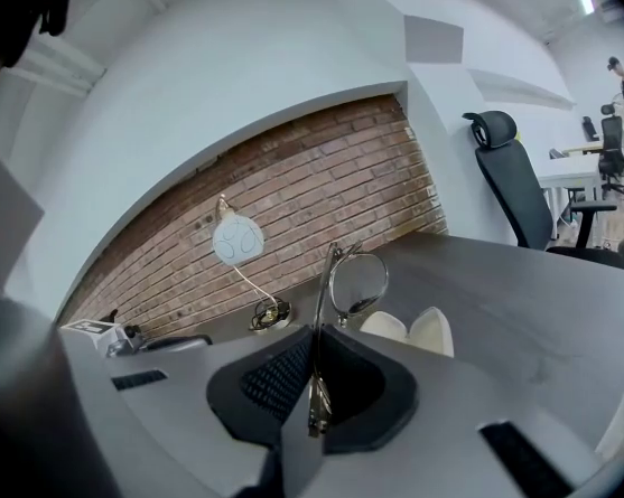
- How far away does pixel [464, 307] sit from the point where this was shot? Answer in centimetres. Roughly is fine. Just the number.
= 24
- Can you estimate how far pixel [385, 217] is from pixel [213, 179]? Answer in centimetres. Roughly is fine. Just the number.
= 82
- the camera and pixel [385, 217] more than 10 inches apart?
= yes
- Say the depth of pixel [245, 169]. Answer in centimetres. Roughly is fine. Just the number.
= 69
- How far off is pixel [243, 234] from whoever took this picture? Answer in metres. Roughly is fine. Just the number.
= 0.39
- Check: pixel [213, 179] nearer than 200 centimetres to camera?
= yes
